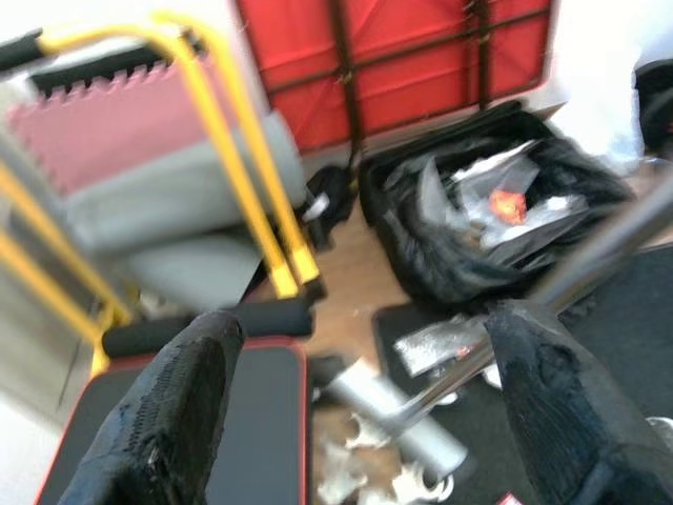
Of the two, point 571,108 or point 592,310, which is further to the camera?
point 571,108

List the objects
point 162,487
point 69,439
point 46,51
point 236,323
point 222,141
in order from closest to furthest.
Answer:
1. point 162,487
2. point 236,323
3. point 69,439
4. point 46,51
5. point 222,141

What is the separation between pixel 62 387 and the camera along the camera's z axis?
43.33 inches

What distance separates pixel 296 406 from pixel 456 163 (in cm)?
76.8

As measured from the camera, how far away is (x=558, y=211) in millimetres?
937

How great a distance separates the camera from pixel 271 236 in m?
1.139

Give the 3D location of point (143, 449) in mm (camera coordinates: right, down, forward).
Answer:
(-29, 29, 61)

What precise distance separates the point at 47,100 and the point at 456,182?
1058mm

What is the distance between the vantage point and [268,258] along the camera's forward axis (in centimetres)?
116.9

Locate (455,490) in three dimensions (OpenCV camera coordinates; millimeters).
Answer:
(204, 433, 765)

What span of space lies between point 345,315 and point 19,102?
104.0cm

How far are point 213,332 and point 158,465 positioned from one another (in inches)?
1.21

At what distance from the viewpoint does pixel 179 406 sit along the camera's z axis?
0.069m

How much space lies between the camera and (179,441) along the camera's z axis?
6.7 cm

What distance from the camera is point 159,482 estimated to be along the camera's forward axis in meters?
0.062

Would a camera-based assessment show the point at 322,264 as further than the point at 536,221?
Yes

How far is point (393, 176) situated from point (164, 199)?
546mm

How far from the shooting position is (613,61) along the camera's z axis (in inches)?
47.77

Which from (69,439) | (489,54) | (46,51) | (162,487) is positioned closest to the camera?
(162,487)

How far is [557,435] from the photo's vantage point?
0.072 m

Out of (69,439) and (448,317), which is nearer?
(69,439)

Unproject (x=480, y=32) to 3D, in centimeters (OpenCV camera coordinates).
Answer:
(37.0, -58.9, 114.6)

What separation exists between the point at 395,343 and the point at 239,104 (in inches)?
25.48
